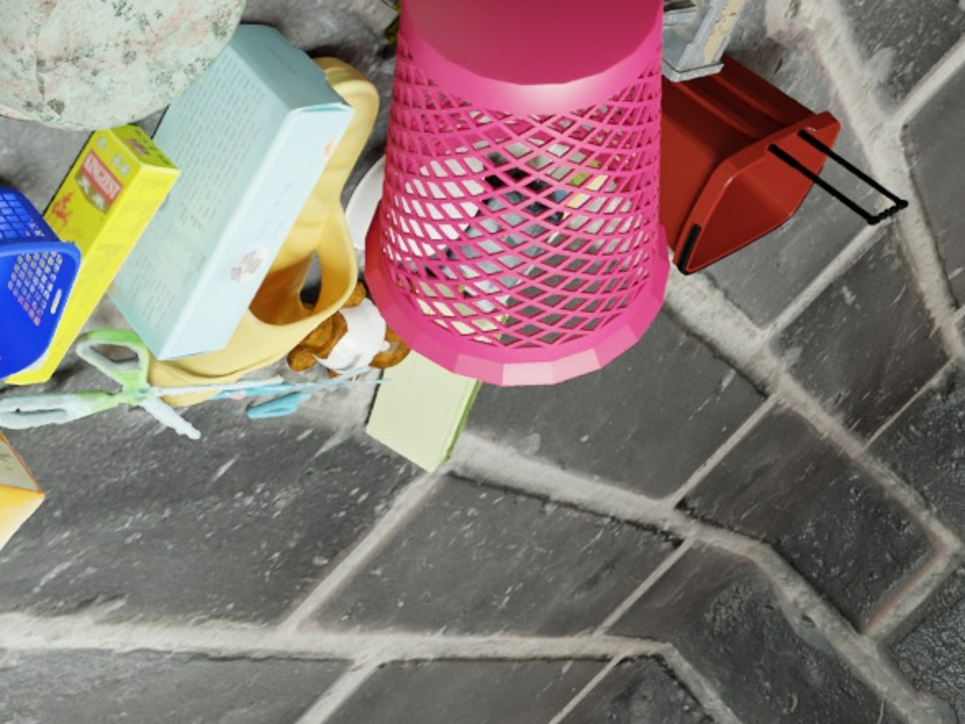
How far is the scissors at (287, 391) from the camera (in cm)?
102.2
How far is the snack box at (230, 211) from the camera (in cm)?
79.5
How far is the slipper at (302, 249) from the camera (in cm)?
88.3
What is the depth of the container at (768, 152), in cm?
112.9
